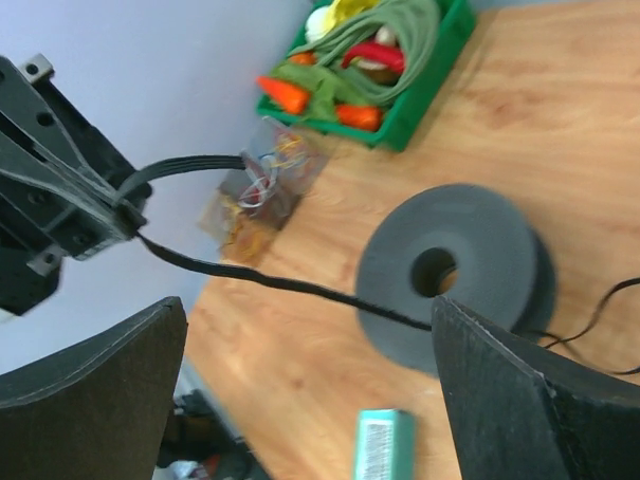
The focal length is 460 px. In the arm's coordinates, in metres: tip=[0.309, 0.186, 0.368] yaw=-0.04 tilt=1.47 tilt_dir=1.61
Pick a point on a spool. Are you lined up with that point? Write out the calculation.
Spool: pixel (454, 247)
Where the gripper would land if lowered straight down: (580, 445)
Offset right in the image: about -0.045 m
Offset up in the image: about 0.181 m
Image right, in the arm's axes = (cos(yaw), sin(yaw)) = (cos(-0.04), sin(-0.04)) = (0.999, -0.040)
Image up, in the arm's axes = (-sin(yaw), cos(yaw)) = (0.040, 0.999)
Move = offset right * image right + offset up * image up = -0.045 * (0.999, -0.040) + 0.181 * (0.040, 0.999) = (-0.038, 0.183) m
Target = tip + move = (0.309, 0.186) + (-0.038, 0.183) = (0.271, 0.369) m
Length of the move = sqrt((-0.038)^2 + 0.183^2) = 0.187 m
Lined up (within 0.02 m)? 0.187 >= 0.02, so no
